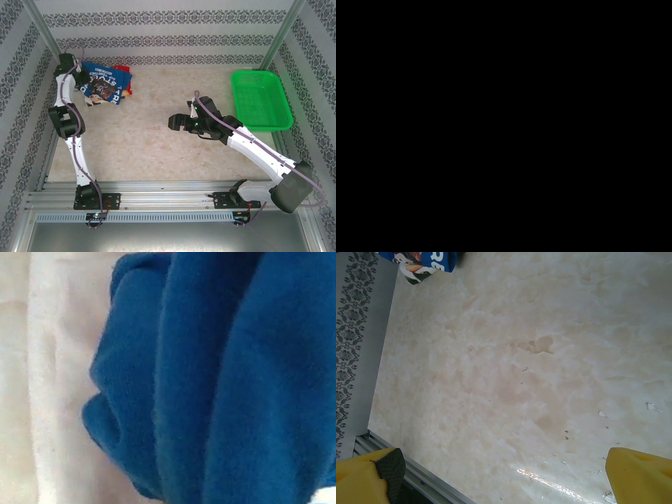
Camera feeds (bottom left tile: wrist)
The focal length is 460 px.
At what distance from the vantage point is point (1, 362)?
201 millimetres

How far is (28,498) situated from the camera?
7.76 inches

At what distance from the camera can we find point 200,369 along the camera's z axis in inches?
2.56

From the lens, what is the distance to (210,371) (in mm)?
65

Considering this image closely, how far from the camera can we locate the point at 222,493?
0.059 m

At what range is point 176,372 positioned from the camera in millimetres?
66

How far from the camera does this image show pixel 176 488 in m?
0.069

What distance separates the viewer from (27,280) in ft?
0.681
